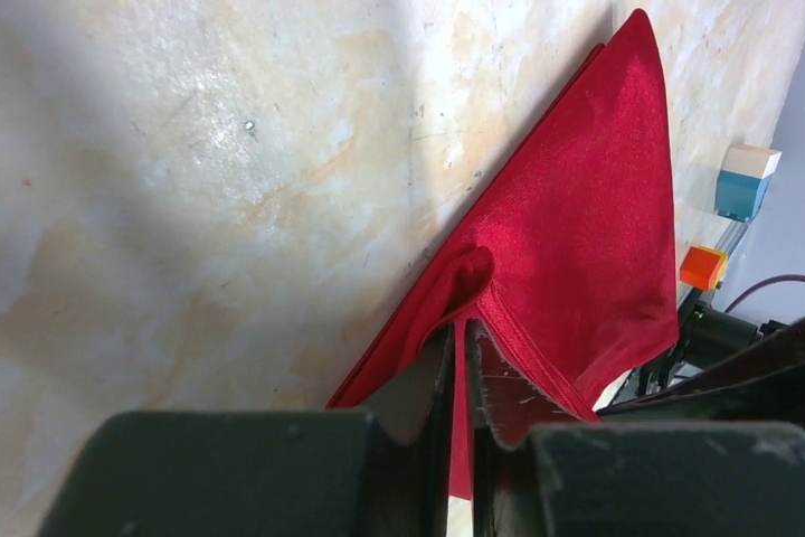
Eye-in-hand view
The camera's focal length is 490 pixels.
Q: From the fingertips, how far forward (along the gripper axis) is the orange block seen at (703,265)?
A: The orange block seen at (703,265): 19.1 centimetres.
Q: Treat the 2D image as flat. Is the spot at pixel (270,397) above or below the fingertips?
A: In the 2D image, the spot at pixel (270,397) is below the fingertips.
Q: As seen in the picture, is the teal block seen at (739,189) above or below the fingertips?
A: In the picture, the teal block seen at (739,189) is above the fingertips.
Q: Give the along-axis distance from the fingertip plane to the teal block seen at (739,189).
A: Roughly 23.5 centimetres.
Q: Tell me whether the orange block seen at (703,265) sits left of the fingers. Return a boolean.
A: false
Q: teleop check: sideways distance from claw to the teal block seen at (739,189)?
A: About 23.9 centimetres right.
